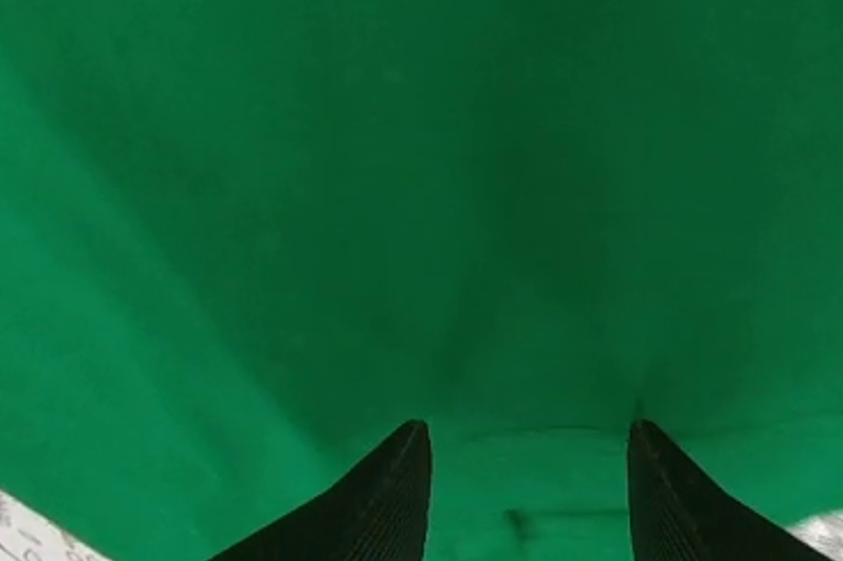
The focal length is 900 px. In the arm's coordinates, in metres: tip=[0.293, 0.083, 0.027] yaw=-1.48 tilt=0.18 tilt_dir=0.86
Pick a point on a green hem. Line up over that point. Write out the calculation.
Green hem: pixel (580, 548)
Spot straight below the gripper: (539, 364)
Error right in the picture ≈ 0.010 m
Error up in the picture ≈ -0.056 m
Picture right, in the arm's axes = (cos(yaw), sin(yaw)) = (cos(-1.48), sin(-1.48)) = (0.091, -0.996)
Picture up, in the arm's axes = (-sin(yaw), cos(yaw)) = (0.996, 0.091)
Move = error right · picture right + error up · picture up = 0.010 · (0.091, -0.996) + (-0.056) · (0.996, 0.091) = (-0.055, -0.015) m
New position = tip + move = (0.293, 0.083) + (-0.055, -0.015) = (0.238, 0.068) m
Distance to move = √((-0.055)² + (-0.015)²) = 0.057 m
Lined up to begin with (within 0.02 m)? 0.057 ≥ 0.02, so no
